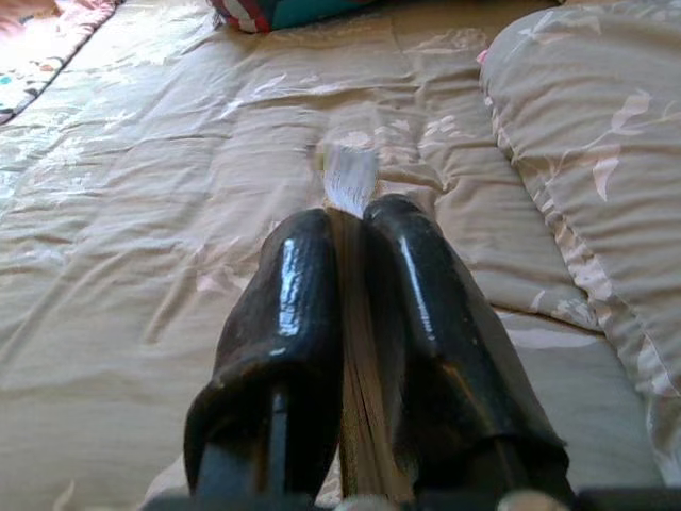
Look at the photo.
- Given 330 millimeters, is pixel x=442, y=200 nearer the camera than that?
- Nope.
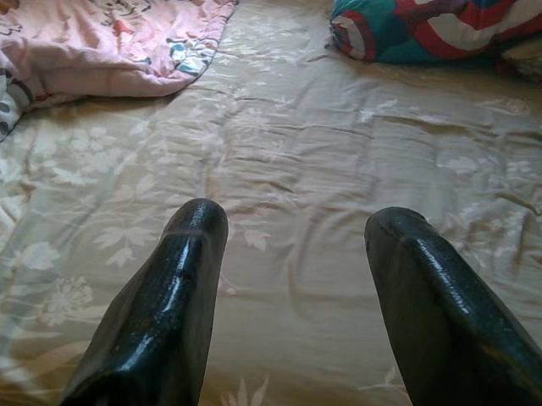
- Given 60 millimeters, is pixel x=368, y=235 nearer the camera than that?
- Nope.
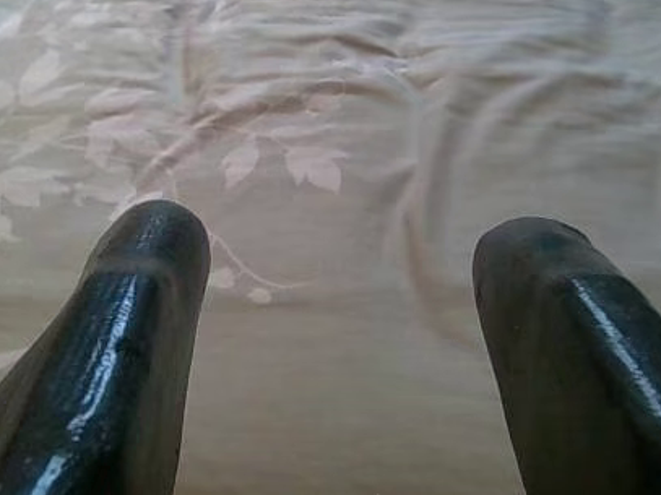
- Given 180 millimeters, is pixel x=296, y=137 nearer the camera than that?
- Nope.
